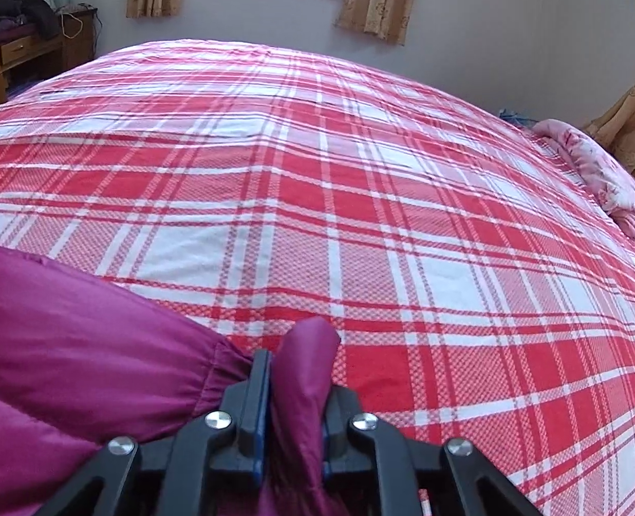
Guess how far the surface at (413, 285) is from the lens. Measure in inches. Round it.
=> 8 in.
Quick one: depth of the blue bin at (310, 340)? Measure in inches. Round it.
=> Not visible.
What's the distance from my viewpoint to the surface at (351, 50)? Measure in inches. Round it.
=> 58 in.
